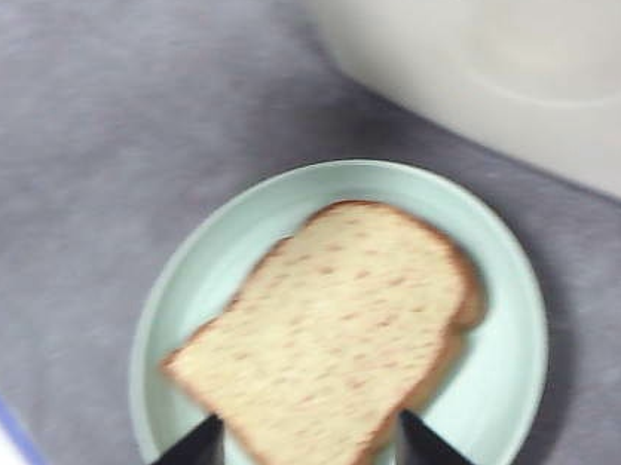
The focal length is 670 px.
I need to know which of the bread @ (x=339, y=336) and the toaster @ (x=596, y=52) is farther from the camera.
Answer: The bread lies farther out.
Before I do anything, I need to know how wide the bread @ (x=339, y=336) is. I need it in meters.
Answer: Approximately 0.13 m.
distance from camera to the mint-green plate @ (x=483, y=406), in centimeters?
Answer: 30 cm from the camera.
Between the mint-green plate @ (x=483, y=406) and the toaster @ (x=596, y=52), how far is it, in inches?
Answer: Estimated: 6 in.
